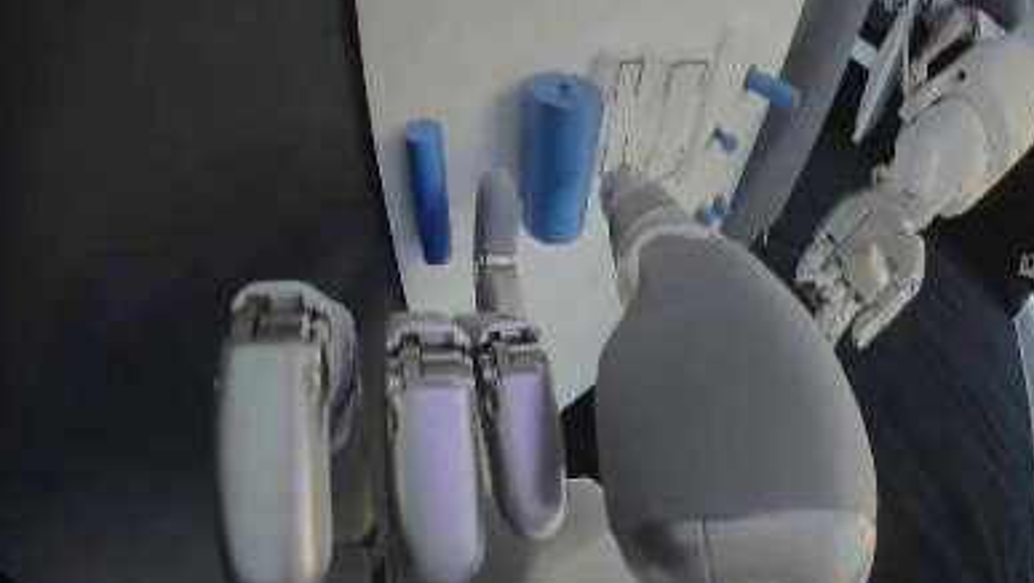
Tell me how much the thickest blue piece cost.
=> I can't tell its price from the photo.
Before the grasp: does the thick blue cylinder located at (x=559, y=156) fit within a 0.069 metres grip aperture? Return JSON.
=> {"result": true}
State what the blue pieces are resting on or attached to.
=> The blue pieces are on a pale, whitish board.
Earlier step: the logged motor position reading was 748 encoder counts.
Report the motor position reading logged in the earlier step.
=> The logged motor position reading was 748 encoder counts.
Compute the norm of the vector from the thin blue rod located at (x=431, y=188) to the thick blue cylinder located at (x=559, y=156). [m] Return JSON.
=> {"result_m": 0.052}
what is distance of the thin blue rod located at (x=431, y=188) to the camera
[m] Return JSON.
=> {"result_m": 0.123}
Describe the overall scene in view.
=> A robotic hand with grey and metallic fingers reaches over a pale board that holds several blue pieces, including two upright cylindrical ones. Another pale robotic hand is visible on the right, and the surroundings are mostly dark.
